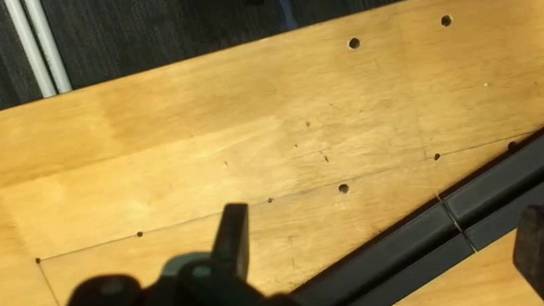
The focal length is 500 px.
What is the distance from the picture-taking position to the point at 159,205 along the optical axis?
47.6cm

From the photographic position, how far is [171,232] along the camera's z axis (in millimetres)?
483

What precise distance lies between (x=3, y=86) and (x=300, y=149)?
114.4 cm

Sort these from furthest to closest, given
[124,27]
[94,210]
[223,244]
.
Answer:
[124,27] → [94,210] → [223,244]

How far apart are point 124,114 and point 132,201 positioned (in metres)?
0.083

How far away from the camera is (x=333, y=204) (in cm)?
47.2

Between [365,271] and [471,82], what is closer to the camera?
[471,82]

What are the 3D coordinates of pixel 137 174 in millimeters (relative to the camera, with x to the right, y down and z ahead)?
(-124, 20, 469)

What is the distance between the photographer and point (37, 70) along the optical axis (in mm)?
1320

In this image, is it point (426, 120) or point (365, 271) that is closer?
point (426, 120)

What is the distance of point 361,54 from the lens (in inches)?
17.19

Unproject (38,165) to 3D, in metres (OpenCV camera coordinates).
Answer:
(-0.214, 0.012, 0.470)

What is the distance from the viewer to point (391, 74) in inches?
17.33

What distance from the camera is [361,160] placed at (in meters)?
0.460

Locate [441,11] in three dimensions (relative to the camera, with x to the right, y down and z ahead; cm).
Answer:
(14.6, -12.2, 42.6)

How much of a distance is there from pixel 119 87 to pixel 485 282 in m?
0.395

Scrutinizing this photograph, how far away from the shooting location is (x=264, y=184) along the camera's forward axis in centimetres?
46.8

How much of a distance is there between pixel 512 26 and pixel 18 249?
501mm

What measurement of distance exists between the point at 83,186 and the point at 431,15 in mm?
349

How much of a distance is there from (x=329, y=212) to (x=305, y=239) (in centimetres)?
3.5

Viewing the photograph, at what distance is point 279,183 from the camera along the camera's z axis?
467 millimetres

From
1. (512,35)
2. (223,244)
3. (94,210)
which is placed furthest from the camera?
(94,210)

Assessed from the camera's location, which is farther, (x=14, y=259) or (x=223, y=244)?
(x=14, y=259)
